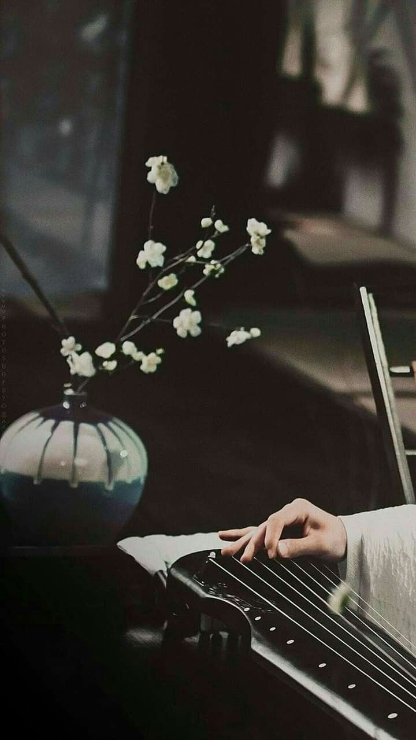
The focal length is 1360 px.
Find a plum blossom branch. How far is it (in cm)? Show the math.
Pixel: (163, 284)
Edges: (81, 388), (217, 217)
Apparent span = √((217 − 81)² + (388 − 217)²) = 218 px
True span ≈ 31.0 cm
Depth = focal length × true span ÷ apparent span = 1360 × 31.0 ÷ 218 = 193.4 cm
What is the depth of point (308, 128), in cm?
200.3
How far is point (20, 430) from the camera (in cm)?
189.6
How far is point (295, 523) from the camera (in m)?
1.892
